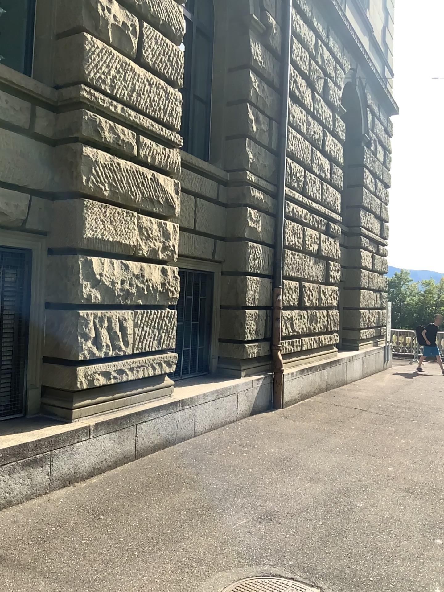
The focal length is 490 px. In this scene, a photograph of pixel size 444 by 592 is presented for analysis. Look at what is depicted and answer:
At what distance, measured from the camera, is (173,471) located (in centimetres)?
463

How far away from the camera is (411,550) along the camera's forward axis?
11.4 feet

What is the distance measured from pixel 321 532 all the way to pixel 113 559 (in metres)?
1.54

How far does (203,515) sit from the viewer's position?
148 inches

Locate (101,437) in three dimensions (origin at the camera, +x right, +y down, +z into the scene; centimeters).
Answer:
(-110, 136, 455)

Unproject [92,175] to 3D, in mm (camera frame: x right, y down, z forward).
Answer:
(-1193, -1056, 4586)

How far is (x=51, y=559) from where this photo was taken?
3025mm

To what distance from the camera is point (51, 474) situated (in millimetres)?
4012

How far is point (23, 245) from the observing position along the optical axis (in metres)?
4.36

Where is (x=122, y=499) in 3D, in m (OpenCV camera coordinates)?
(-0.79, 1.67, 3.94)

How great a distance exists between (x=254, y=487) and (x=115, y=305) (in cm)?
216

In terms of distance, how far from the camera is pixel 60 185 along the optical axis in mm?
4633

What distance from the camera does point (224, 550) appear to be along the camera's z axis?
330 centimetres

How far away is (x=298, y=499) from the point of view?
424 centimetres

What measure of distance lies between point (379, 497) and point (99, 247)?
340 centimetres

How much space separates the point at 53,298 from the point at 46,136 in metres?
1.50

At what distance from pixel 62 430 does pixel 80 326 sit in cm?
93
